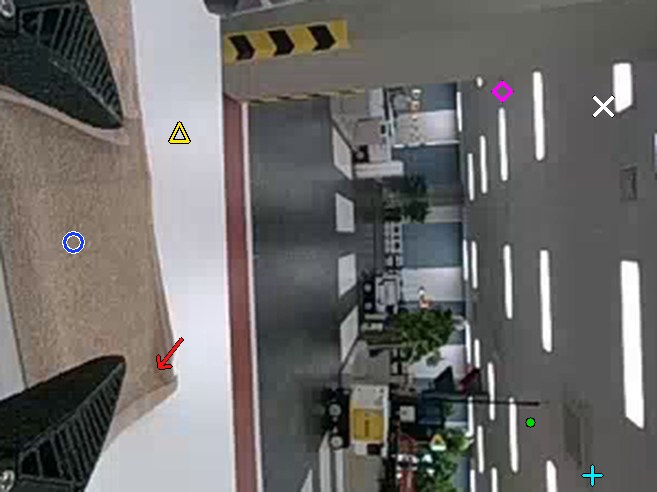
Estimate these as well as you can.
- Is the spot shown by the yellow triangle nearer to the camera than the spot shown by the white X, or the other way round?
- Of the spot shown by the white X and the spot shown by the yellow triangle, nearest the camera position is the spot shown by the yellow triangle.
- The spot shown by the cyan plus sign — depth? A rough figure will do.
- From where the picture was taken, the spot shown by the cyan plus sign is about 4.7 meters away.
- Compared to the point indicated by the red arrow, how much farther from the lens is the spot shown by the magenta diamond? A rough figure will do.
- Relative to the camera, the spot shown by the magenta diamond is deeper than the point indicated by the red arrow by 7.6 meters.
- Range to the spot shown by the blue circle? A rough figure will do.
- From where the picture was taken, the spot shown by the blue circle is about 0.3 meters away.
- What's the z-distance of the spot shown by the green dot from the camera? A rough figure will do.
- Relative to the camera, the spot shown by the green dot sits at a depth of 7.0 meters.
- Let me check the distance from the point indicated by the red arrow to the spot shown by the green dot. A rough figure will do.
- In the real scene, the point indicated by the red arrow and the spot shown by the green dot are separated by 7.7 meters, point to point.
